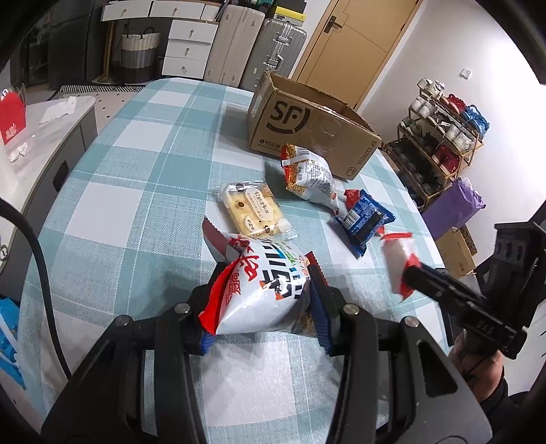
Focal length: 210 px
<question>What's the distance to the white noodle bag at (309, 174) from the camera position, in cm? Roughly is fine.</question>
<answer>The white noodle bag at (309, 174) sits about 27 cm away.</answer>
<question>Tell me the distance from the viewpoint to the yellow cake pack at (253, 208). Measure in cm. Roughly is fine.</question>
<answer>24 cm or so.</answer>
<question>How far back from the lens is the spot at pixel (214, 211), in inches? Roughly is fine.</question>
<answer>It's about 9 in away.</answer>
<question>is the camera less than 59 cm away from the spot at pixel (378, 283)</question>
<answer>Yep</answer>
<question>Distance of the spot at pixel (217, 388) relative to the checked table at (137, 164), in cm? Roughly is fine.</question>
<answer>Around 28 cm.</answer>
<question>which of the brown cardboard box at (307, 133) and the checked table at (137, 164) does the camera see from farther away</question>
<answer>The brown cardboard box, I'd say.</answer>
